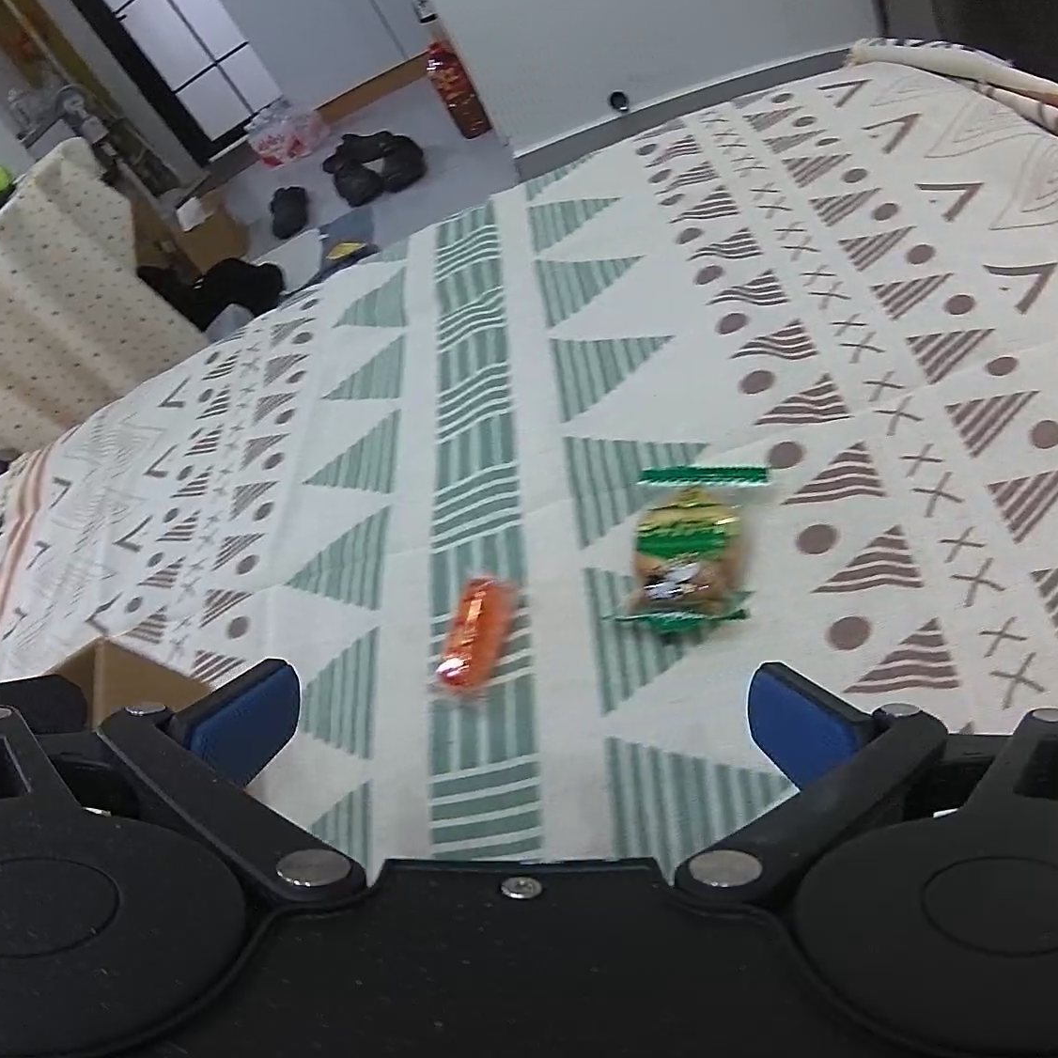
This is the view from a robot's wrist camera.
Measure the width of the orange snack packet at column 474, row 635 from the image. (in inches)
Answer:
1.1 inches.
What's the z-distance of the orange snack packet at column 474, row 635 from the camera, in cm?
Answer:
30.7 centimetres.
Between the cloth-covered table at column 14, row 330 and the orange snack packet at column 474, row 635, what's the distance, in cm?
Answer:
84.3 centimetres.
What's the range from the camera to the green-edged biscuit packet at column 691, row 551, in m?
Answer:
0.280 metres.
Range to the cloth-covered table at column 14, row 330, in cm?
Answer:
74.9 centimetres.
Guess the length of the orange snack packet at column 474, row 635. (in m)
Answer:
0.056 metres.
